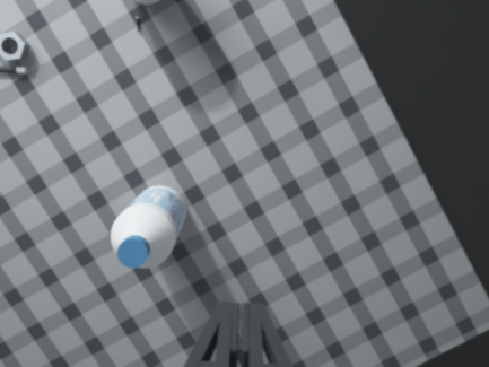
Laterally, the bottle lies away from the gripper tips by 0.100 meters to the left.
Along where the gripper points, the separation between its tips and the bottle is 0.324 meters.
